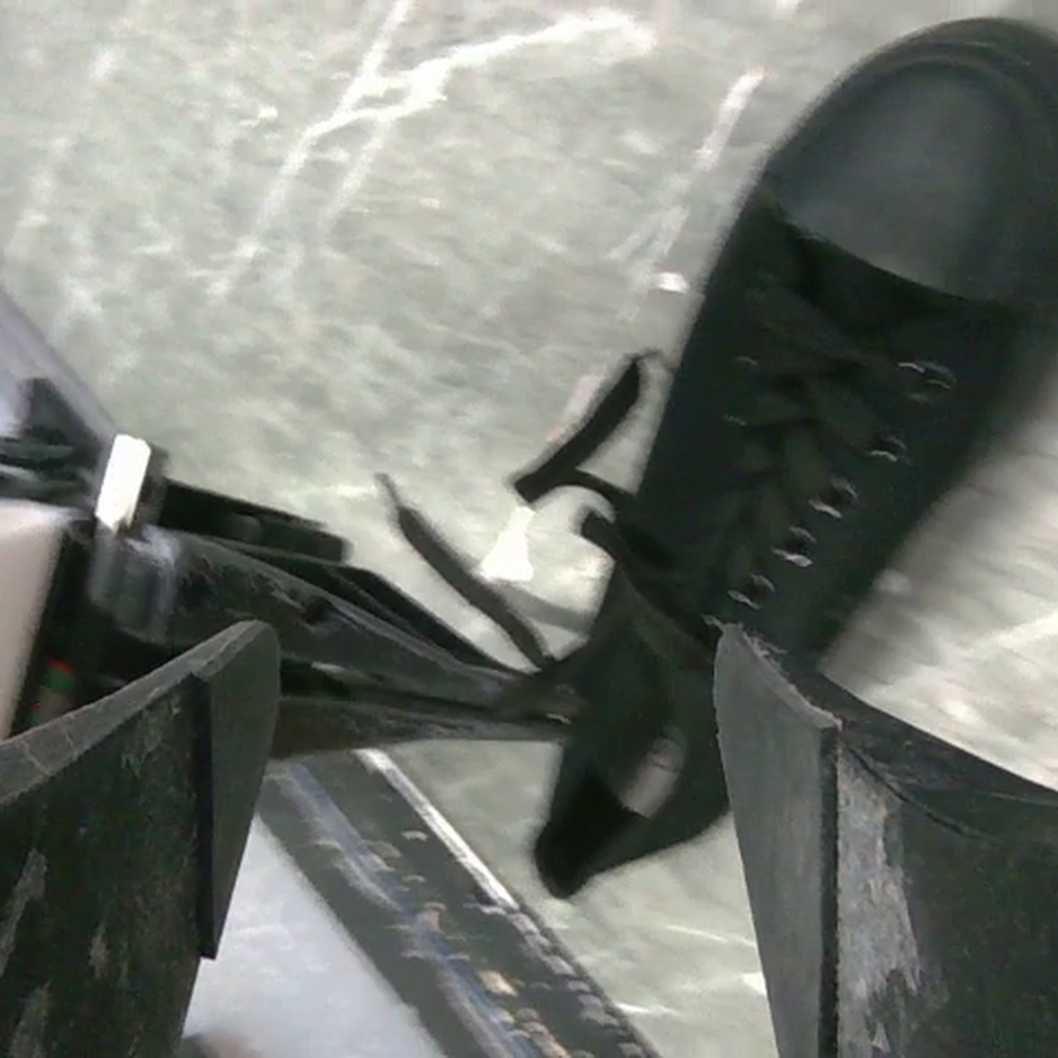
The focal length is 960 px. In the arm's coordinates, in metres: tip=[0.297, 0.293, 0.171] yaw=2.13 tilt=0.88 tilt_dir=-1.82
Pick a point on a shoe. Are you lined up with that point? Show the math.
Shoe: at (895, 285)
Spot straight below the gripper: (808, 504)
Gap right in the picture ≈ 0.015 m
Gap up in the picture ≈ 0.052 m
Picture right, in the arm's axes = (cos(yaw), sin(yaw)) = (cos(2.13), sin(2.13)) = (-0.531, 0.848)
Picture up, in the arm's axes = (-sin(yaw), cos(yaw)) = (-0.848, -0.531)
Move = gap right * picture right + gap up * picture up = 0.015 * (-0.531, 0.848) + 0.052 * (-0.848, -0.531) = (-0.052, -0.015) m
Goal = tip + move = (0.297, 0.293) + (-0.052, -0.015) = (0.245, 0.278) m
Distance to move = sqrt((-0.052)^2 + (-0.015)^2) = 0.054 m
Lined up (within 0.02 m)? 0.054 >= 0.02, so no
